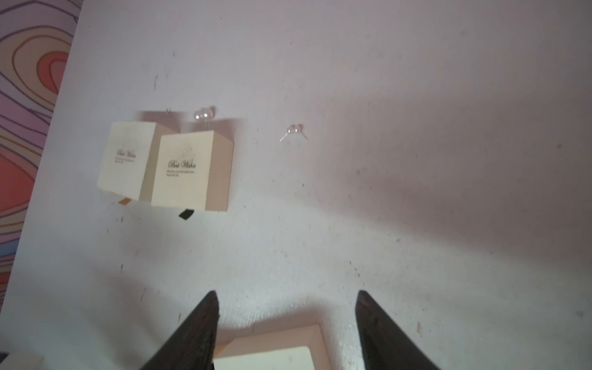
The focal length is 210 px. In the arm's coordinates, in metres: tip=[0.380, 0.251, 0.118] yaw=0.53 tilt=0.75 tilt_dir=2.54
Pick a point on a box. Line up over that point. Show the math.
Box: pixel (192, 180)
Spot straight below the gripper: (329, 267)
Gap right in the picture ≈ -0.136 m
Gap up in the picture ≈ 0.079 m
Picture right, in the arm's axes = (cos(yaw), sin(yaw)) = (cos(0.53), sin(0.53)) = (0.863, 0.506)
Picture up, in the arm's axes = (-sin(yaw), cos(yaw)) = (-0.506, 0.863)
Move = gap right × picture right + gap up × picture up = -0.136 × (0.863, 0.506) + 0.079 × (-0.506, 0.863) = (-0.157, -0.001) m
Goal = tip + move = (0.380, 0.251) + (-0.157, -0.001) = (0.223, 0.250) m
Length of the move = √((-0.157)² + (-0.001)²) = 0.157 m
Lined up before the move (within 0.02 m)? 0.157 ≥ 0.02, so no
